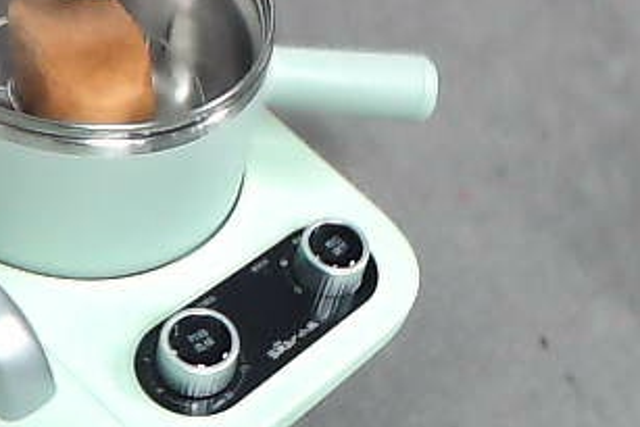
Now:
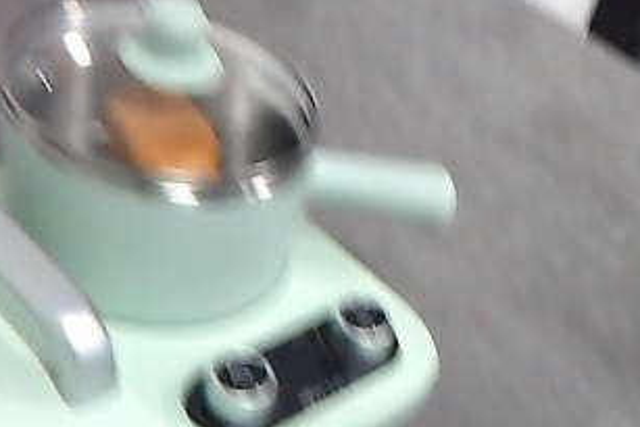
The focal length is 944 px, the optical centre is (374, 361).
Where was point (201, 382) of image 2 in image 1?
[155, 353]
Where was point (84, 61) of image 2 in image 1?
out of view
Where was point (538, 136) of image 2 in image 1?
out of view
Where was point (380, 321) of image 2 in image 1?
[354, 246]
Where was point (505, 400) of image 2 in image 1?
[491, 299]
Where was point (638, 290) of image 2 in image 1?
[636, 143]
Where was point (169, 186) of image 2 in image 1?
[91, 137]
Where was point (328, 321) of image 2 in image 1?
[296, 255]
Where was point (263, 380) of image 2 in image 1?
[224, 338]
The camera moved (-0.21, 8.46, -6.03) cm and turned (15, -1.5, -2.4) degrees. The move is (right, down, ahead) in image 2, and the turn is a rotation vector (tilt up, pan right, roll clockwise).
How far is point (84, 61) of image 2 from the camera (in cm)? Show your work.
Match in image 1: out of view, so can't triangulate
Depth by eye ≈ 48.3 cm
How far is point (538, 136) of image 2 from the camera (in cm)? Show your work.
Match in image 1: out of view, so can't triangulate
Depth by eye ≈ 84.3 cm
